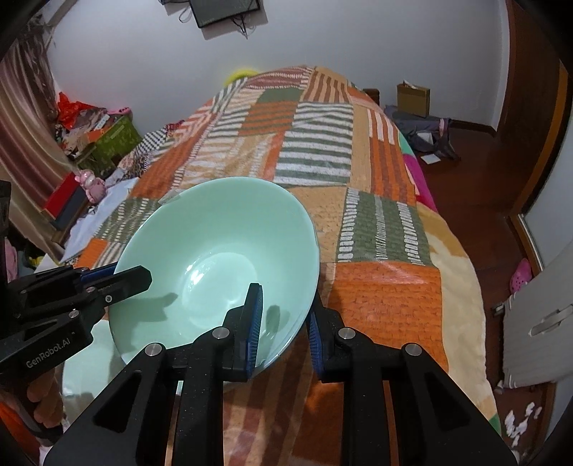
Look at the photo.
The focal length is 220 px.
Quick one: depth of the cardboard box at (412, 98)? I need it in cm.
93.6 cm from the camera.
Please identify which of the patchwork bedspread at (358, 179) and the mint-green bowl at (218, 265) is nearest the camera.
The mint-green bowl sits closer.
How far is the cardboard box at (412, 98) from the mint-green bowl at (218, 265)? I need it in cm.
Straight line: 140.5 cm.
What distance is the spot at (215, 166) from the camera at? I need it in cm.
Depth: 40.0 cm.
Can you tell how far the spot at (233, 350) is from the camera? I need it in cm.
7.0 cm.
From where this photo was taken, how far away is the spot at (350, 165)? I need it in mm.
Depth: 341 mm.
